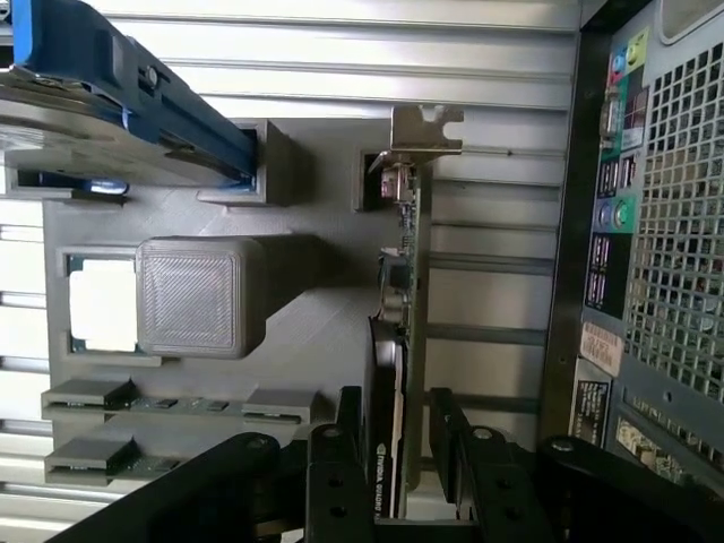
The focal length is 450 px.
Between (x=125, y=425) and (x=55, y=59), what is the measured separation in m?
0.229

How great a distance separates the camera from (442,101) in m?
0.238

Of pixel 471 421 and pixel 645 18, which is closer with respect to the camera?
pixel 645 18

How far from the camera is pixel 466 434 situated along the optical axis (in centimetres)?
10.8

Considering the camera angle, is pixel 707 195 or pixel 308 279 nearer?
pixel 707 195

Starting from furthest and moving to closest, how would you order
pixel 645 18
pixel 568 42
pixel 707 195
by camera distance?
pixel 568 42, pixel 645 18, pixel 707 195

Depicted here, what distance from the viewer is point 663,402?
0.157 meters

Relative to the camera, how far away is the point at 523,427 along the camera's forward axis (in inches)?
9.82

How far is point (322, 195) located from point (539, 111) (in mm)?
123

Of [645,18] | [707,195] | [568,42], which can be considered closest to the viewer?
[707,195]

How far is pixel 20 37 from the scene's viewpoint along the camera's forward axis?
0.079 metres

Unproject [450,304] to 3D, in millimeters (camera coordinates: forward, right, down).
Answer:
(248, 50, 16)

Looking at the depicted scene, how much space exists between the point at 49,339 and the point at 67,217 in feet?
0.238

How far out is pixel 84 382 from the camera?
0.249m

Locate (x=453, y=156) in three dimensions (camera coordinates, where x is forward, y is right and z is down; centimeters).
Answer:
(24.0, 5.0, -6.5)

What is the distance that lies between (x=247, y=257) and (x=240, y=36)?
0.624 feet

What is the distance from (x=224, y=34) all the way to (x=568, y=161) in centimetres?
19.4

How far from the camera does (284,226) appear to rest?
24.2 centimetres

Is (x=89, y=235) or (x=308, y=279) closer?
(x=308, y=279)

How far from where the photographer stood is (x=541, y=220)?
0.240 meters

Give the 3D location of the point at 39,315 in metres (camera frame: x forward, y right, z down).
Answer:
(0.261, -0.191, 0.023)

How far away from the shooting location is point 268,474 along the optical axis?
0.310 feet

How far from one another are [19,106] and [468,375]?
0.737 ft
